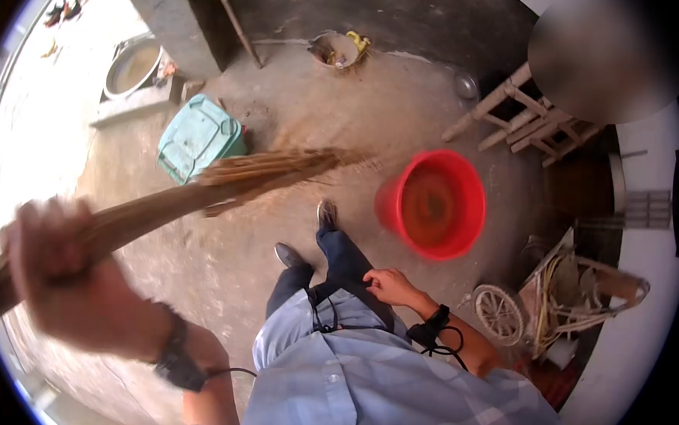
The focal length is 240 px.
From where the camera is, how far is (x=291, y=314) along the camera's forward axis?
47.0 centimetres

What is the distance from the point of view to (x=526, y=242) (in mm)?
1783

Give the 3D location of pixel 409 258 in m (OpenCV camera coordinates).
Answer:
(0.479, 0.318, 1.556)

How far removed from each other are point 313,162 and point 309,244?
3.243 feet

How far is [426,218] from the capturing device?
1.173m

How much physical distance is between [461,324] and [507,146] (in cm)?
195.4

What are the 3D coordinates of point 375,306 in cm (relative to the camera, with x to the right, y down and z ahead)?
(7.7, 19.7, 46.9)

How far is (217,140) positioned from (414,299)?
920 millimetres

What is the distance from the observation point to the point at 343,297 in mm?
505

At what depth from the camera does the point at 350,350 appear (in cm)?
29.6

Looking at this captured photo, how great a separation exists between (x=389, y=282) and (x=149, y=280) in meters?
1.652

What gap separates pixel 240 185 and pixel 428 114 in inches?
65.14

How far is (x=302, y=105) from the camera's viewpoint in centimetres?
138.9

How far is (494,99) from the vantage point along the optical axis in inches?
37.99

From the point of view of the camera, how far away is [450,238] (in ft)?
3.675

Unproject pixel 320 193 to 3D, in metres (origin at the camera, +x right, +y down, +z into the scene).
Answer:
(-0.117, -0.113, 1.418)

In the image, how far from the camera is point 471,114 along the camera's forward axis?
1.186 metres

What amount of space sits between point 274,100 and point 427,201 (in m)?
1.111
